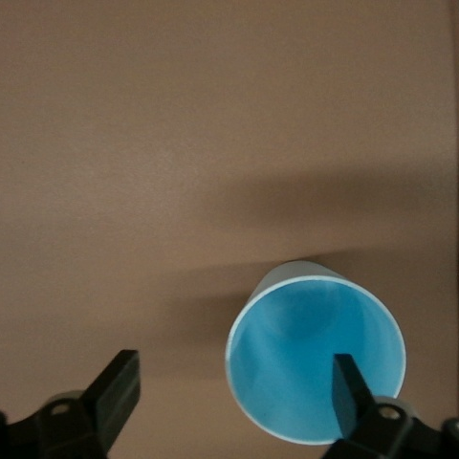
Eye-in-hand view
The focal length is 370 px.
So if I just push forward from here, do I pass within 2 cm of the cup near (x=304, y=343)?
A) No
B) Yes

A) No

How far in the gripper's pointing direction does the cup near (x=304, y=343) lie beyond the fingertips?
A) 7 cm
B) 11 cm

A) 7 cm

